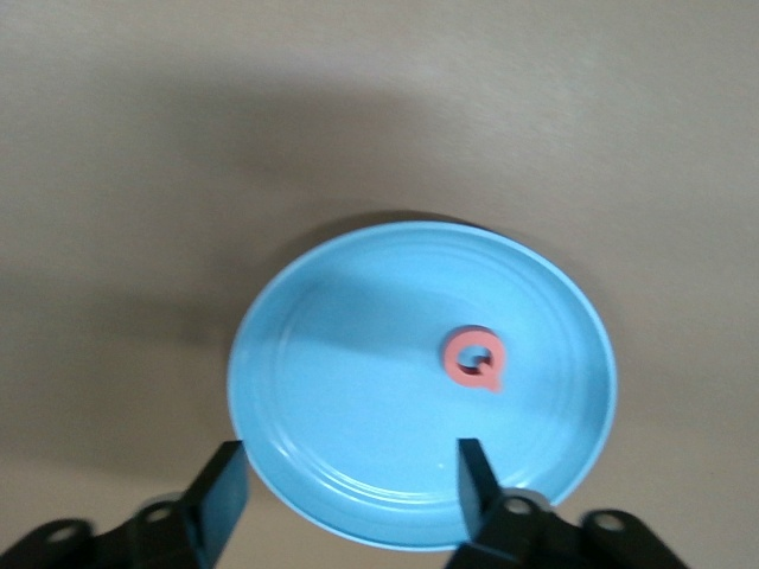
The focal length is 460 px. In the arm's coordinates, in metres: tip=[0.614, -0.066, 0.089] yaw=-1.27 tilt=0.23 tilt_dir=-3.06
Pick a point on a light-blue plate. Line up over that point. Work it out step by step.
Light-blue plate: at (356, 381)
Going straight down, the gripper lands at: (368, 344)
Offset right in the image: about -0.007 m
Offset up in the image: about -0.022 m
Image right, in the arm's axes = (cos(yaw), sin(yaw)) = (cos(-1.27), sin(-1.27)) = (0.296, -0.955)
Image up, in the arm's axes = (-sin(yaw), cos(yaw)) = (0.955, 0.296)
Move = offset right * image right + offset up * image up = -0.007 * (0.296, -0.955) + (-0.022) * (0.955, 0.296) = (-0.023, 0.000) m
New position = tip + move = (0.614, -0.066) + (-0.023, 0.000) = (0.591, -0.066) m
Distance to move = sqrt((-0.023)^2 + 0.000^2) = 0.023 m
Lined up before moving (within 0.02 m)? 0.023 >= 0.02, so no
